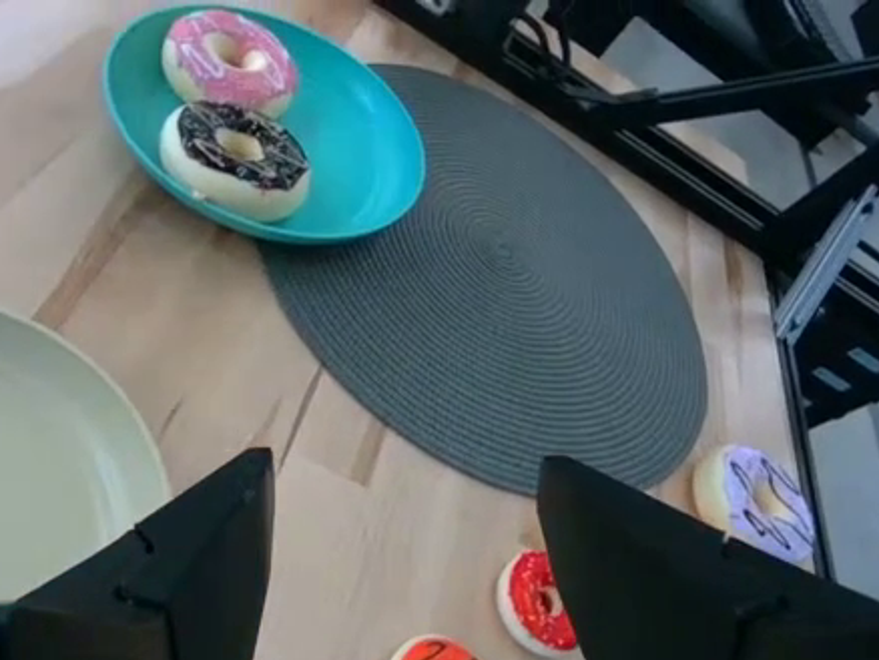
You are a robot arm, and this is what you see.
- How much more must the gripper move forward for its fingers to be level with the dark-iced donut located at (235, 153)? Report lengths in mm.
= 250
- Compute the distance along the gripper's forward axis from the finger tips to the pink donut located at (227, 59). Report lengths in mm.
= 328
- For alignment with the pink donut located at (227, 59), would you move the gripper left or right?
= left
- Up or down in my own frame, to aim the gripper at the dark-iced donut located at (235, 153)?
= up
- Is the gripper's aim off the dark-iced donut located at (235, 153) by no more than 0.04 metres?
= Nope.
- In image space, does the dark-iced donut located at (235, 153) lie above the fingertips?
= Yep.
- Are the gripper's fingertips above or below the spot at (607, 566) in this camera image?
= Above.
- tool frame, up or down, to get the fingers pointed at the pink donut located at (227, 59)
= up
